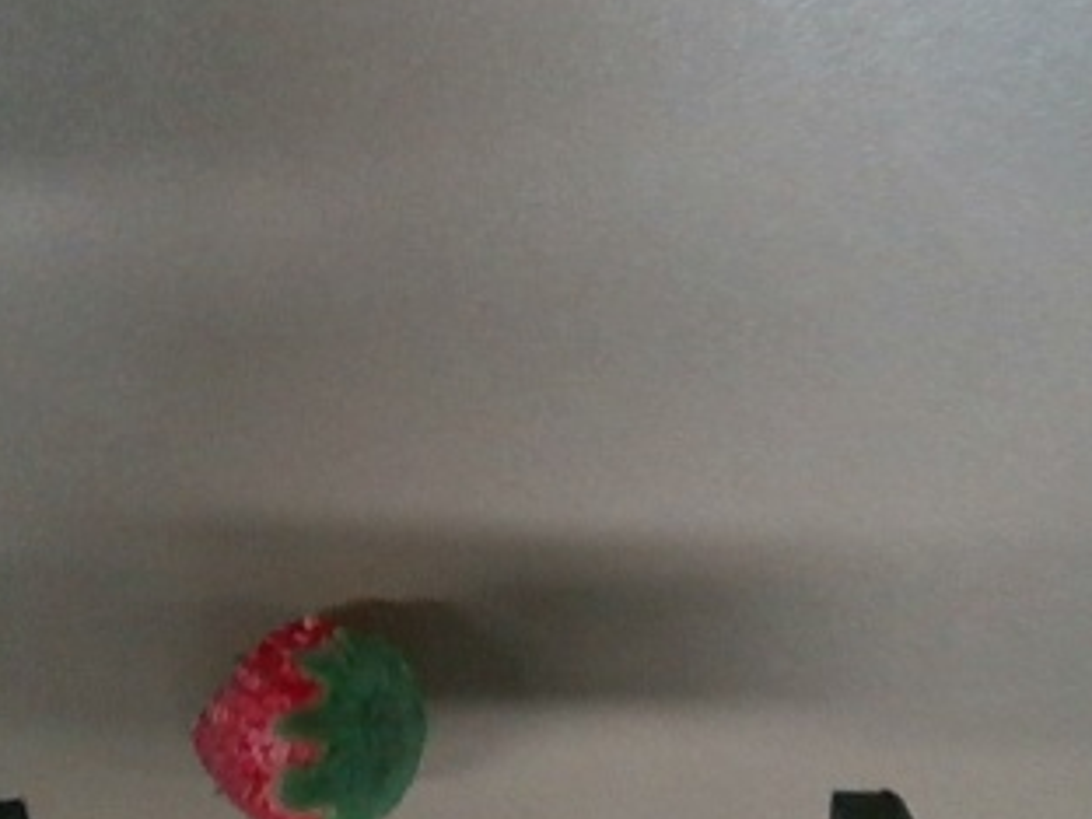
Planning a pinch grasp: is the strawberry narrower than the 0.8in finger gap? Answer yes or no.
No

